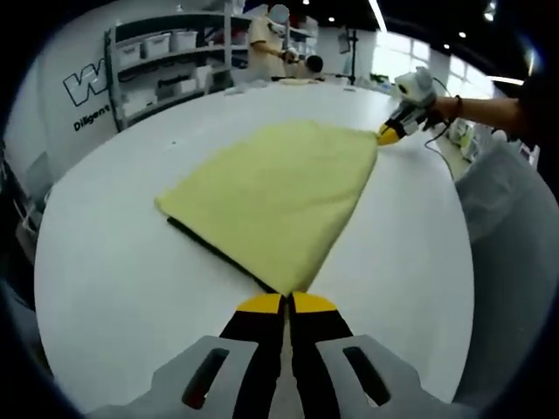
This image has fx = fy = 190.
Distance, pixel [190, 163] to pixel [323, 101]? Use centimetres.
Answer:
61.4 cm
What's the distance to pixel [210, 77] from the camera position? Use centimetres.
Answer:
137.2 cm
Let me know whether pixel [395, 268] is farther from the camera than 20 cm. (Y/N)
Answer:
N
